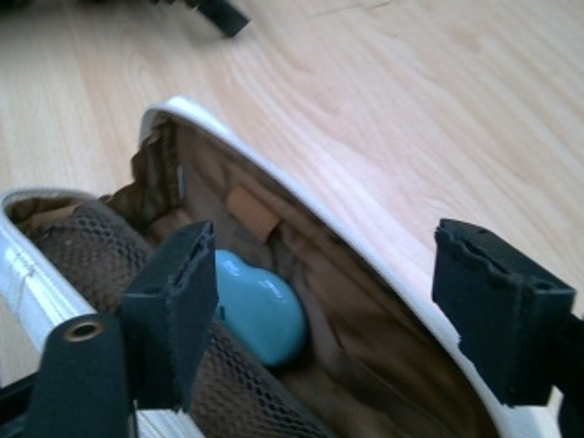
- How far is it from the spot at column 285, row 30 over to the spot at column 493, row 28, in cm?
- 20.3 centimetres
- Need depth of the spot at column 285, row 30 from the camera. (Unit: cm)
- 36.2 centimetres
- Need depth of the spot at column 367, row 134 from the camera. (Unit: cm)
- 30.5 centimetres
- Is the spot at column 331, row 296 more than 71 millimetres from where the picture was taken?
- Yep
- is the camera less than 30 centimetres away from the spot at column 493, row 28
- Nope
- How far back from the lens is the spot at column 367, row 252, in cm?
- 13.2 centimetres
